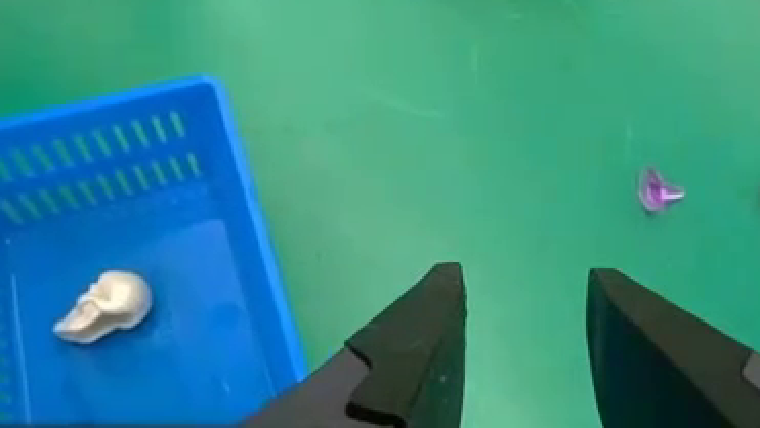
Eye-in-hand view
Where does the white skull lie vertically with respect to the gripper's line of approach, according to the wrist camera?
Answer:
Down 7.3 cm.
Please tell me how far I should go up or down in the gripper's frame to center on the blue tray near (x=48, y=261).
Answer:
Down 6.9 cm.
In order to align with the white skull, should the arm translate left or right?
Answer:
Left.
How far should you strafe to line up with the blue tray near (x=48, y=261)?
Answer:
Left 18.0 cm.
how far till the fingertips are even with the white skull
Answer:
About 11.7 cm.
